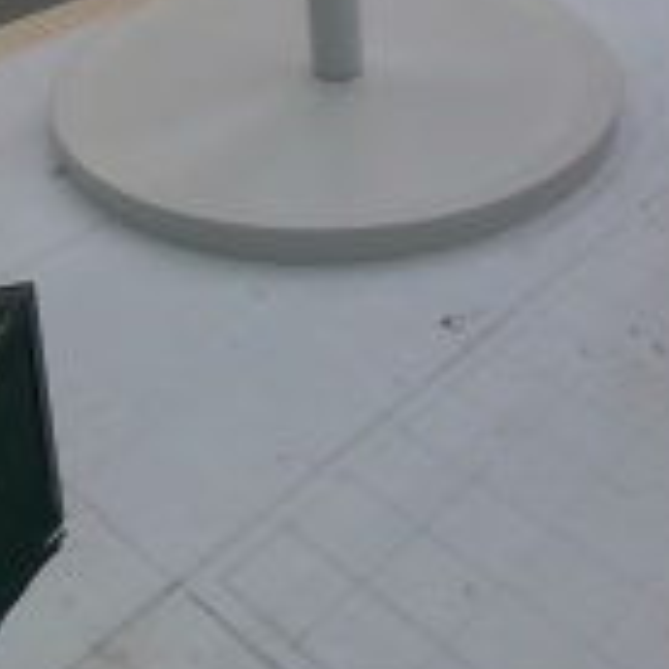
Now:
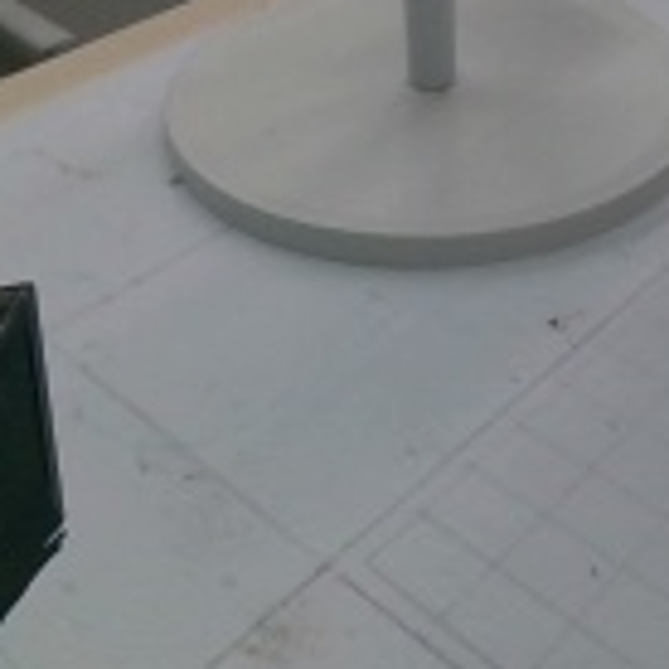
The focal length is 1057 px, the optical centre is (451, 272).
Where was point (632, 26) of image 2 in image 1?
[550, 19]
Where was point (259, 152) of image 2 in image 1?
[146, 141]
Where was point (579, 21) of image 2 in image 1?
[495, 13]
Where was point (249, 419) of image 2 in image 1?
[109, 423]
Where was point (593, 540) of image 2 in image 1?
[471, 555]
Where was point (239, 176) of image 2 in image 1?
[122, 166]
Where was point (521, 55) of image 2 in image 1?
[432, 46]
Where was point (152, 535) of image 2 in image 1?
out of view
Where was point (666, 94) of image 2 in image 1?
[581, 87]
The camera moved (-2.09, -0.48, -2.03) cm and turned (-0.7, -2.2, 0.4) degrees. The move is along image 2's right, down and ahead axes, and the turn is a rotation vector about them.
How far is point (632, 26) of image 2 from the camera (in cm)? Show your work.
In image 1: (550, 19)
Lens distortion: small
With the camera's turn undone = (550, 19) rotated by (0.7, 2.2, -0.4) degrees = (590, 3)
Disparity in x = 590 - 632 = -42 px
Pixels from centre = 590 - 451 = 139 px
Depth = (focal length * move right - pixels from centre * move ahead) / disparity = (1057 * (-2.09) - 139 * (-2.03)) / (-42) = (-2209.13 - (-282.17)) / (-42) = -1926.96 / (-42) = 45.9 cm
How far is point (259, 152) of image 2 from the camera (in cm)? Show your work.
In image 1: (146, 141)
Lens distortion: small
With the camera's turn undone = (146, 141) rotated by (0.7, 2.2, -0.4) degrees = (188, 131)
Disparity in x = 188 - 259 = -71 px
Pixels from centre = 188 - 451 = -263 px
Depth = (focal length * move right - pixels from centre * move ahead) / disparity = (1057 * (-2.09) - (-263) * (-2.03)) / (-71) = (-2209.13 - 533.89) / (-71) = -2743.02 / (-71) = 38.6 cm
